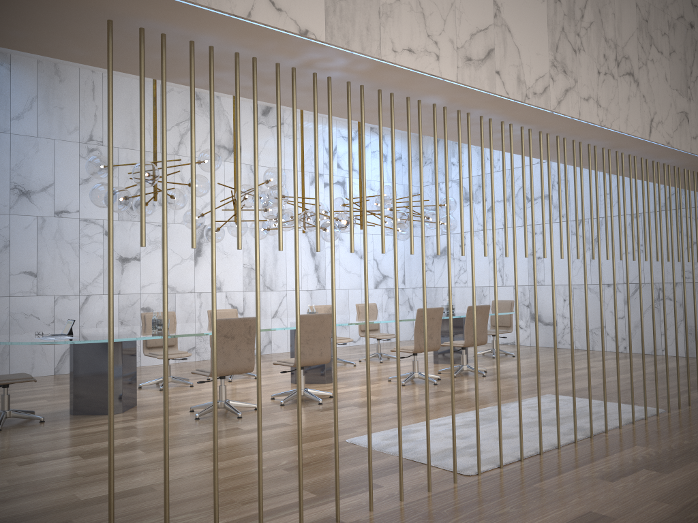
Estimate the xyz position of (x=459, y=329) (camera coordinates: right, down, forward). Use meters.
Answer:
(1.80, 1.12, 9.88)

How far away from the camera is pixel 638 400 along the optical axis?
6.47m

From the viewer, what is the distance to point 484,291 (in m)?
13.4

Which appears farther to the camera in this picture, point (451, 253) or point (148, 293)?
point (451, 253)

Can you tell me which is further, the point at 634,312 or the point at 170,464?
the point at 634,312

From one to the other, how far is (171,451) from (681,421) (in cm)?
448

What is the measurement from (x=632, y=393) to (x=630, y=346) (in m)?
0.41

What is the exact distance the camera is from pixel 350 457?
4.53 meters

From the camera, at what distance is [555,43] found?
4.37 meters

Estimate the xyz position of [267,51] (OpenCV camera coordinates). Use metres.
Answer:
(-0.42, -1.09, 3.13)

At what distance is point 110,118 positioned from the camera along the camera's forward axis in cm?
260

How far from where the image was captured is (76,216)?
983 centimetres

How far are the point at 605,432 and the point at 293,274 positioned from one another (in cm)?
814

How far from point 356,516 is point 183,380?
526 cm

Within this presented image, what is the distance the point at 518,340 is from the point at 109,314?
9.51 ft

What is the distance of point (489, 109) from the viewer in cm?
424

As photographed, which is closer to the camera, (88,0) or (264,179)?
(88,0)

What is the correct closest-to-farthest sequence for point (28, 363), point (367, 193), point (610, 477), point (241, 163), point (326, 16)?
point (326, 16) → point (610, 477) → point (28, 363) → point (241, 163) → point (367, 193)

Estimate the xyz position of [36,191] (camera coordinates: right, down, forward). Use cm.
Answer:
(-490, -111, 947)

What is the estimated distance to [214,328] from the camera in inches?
113

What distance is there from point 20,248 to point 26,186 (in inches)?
38.2

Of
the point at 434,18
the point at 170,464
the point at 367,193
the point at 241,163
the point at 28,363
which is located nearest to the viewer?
the point at 434,18

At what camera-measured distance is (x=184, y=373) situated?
9.39 m
